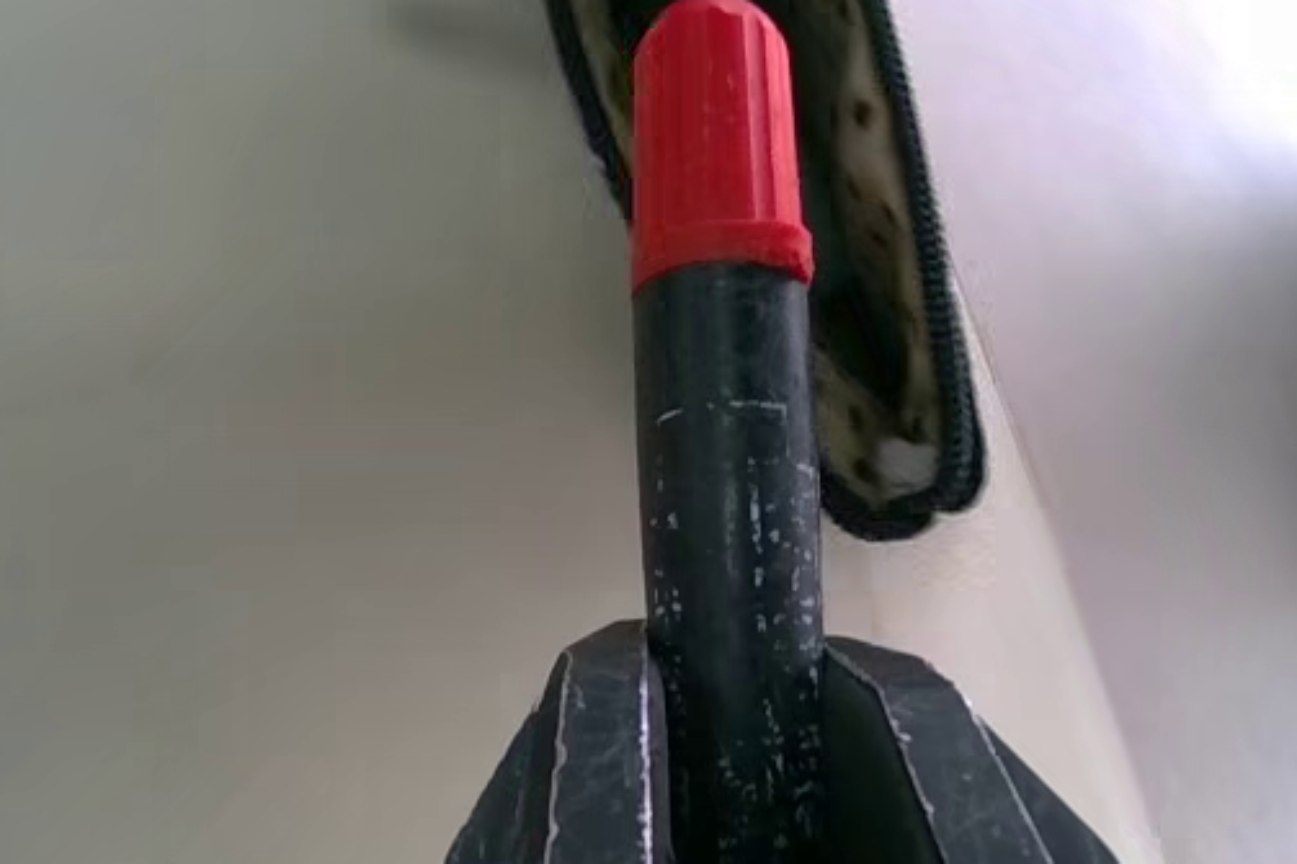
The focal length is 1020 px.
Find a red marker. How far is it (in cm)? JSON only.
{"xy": [723, 447], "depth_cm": 8.9}
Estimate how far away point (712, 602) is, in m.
0.086
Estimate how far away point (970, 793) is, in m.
0.067
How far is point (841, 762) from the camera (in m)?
0.081
